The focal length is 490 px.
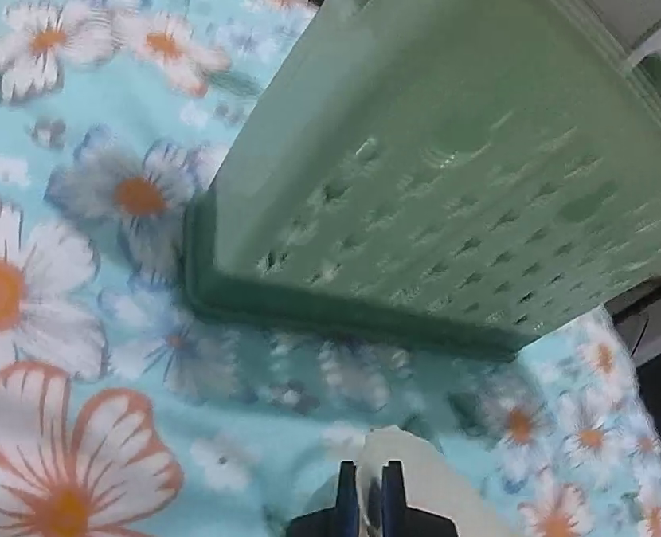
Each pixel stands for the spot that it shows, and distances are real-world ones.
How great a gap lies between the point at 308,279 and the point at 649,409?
139.1 cm

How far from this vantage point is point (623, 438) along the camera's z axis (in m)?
0.26

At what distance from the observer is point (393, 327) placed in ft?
0.63

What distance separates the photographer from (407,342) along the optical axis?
0.662ft

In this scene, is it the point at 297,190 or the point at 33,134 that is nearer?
the point at 297,190

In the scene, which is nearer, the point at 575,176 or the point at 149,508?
the point at 149,508

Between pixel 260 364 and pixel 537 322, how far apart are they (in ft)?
0.46

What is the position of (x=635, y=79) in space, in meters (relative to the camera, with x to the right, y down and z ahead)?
(0.075, -0.052, 0.100)

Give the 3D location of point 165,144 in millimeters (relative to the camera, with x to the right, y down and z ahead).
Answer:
(-66, -51, 185)

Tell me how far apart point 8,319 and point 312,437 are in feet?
0.31

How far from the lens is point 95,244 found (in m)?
0.14

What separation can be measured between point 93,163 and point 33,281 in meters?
0.06

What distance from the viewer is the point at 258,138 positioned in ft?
0.47

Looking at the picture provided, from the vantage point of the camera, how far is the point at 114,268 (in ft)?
0.46

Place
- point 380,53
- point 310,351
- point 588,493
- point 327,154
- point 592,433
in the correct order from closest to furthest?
point 380,53 → point 327,154 → point 310,351 → point 588,493 → point 592,433

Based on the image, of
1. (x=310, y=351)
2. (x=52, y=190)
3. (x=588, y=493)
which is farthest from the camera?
(x=588, y=493)

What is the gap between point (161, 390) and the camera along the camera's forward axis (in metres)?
0.12

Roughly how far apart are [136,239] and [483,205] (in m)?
0.11

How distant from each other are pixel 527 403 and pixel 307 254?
0.494 feet

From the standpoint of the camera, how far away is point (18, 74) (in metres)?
0.16

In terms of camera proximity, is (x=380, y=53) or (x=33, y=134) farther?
(x=33, y=134)

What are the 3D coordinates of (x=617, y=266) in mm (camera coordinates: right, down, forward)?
(121, -5, 183)

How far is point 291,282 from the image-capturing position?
0.524ft
